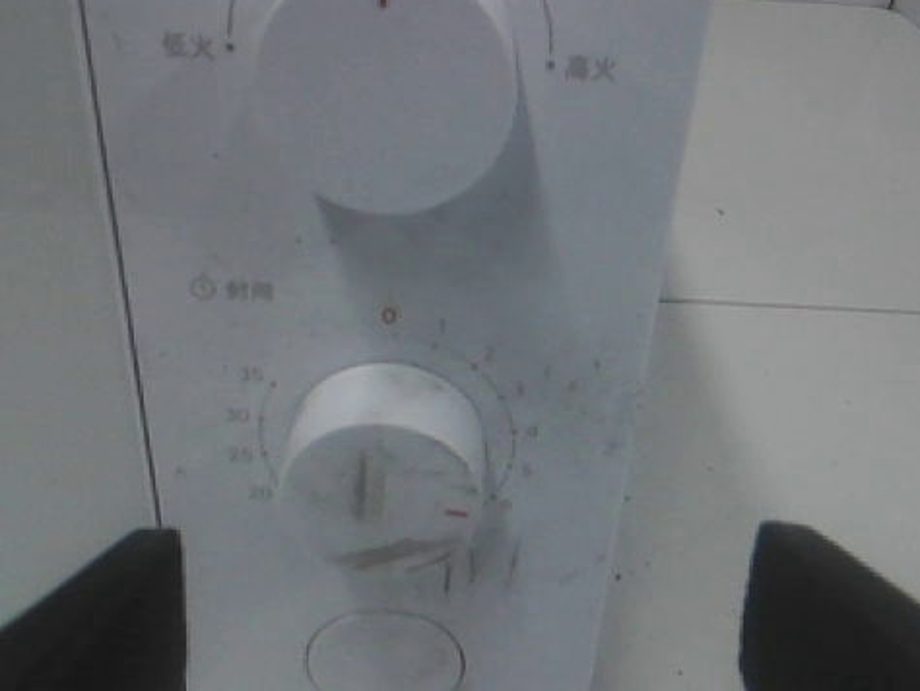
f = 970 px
> sideways + vertical offset from gripper axis to the round button at (383, 664)
Round it. Use a full sentence.
The sideways and vertical offset from the gripper's axis to the round button at (383, 664) is 1in left and 3in down.
> how much further forward from the gripper tips to the round button at (383, 664)
Round it. Use a full sentence.
To be level with the round button at (383, 664), the gripper must still advance 3in.
